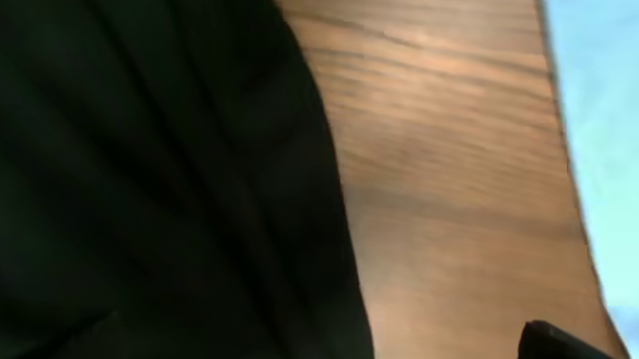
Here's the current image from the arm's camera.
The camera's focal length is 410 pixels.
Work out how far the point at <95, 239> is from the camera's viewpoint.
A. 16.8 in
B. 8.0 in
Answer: B
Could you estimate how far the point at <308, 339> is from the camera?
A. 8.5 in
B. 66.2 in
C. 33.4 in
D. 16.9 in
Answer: A
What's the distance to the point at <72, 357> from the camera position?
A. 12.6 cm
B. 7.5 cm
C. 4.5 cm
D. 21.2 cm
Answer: B
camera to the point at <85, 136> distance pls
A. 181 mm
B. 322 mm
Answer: A
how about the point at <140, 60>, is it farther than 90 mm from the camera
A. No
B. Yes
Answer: B
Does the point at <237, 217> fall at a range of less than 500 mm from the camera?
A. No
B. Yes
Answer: B
